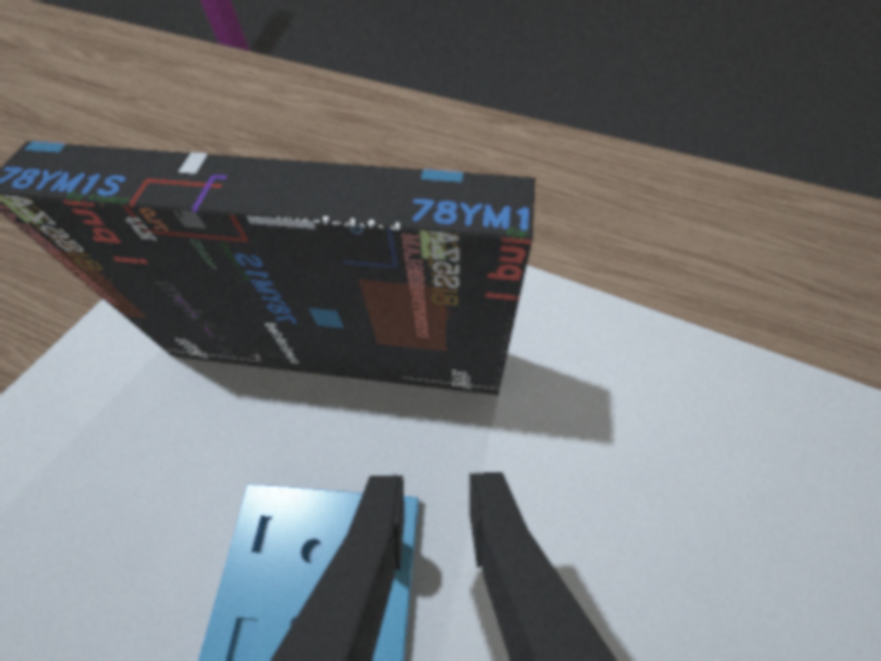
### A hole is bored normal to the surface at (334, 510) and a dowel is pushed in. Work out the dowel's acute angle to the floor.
90 deg

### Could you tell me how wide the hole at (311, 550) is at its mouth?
1.0 centimeters

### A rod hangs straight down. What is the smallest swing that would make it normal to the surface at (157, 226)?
90 deg

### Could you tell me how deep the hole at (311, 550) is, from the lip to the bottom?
0.7 centimeters

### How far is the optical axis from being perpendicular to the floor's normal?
59 deg

